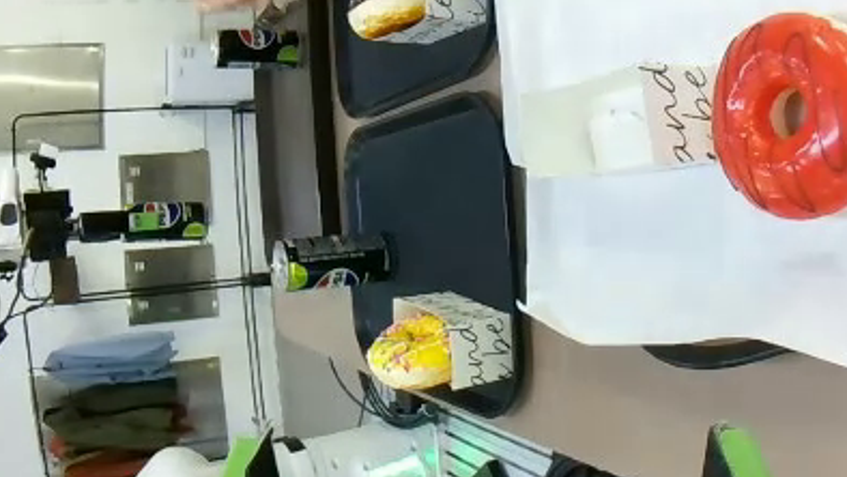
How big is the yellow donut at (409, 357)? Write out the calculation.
Actual size ≈ 5.4 cm
Edges: (400, 320), (416, 387)
Size in pixels = √((416 - 400)² + (387 - 320)²) = 69 px
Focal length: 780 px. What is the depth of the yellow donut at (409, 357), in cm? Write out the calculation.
Distance from the camera = focal length × actual size / size in pixels = 780 × 5.4 / 69 = 61.0 cm
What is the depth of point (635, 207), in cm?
42.0
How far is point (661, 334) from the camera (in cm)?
39.3
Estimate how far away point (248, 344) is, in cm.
360.6
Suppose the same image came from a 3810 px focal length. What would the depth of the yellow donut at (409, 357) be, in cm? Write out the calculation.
Distance from the camera = focal length × actual size / size in pixels = 3810 × 5.4 / 69 = 298.2 cm
